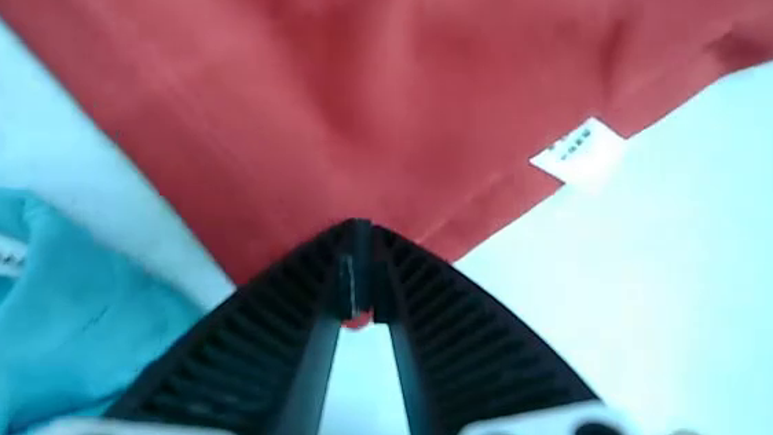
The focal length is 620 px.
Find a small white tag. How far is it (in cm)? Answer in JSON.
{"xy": [579, 152], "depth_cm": 13.5}
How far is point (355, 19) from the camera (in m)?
0.124
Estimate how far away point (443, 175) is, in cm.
13.8
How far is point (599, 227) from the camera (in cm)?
14.3
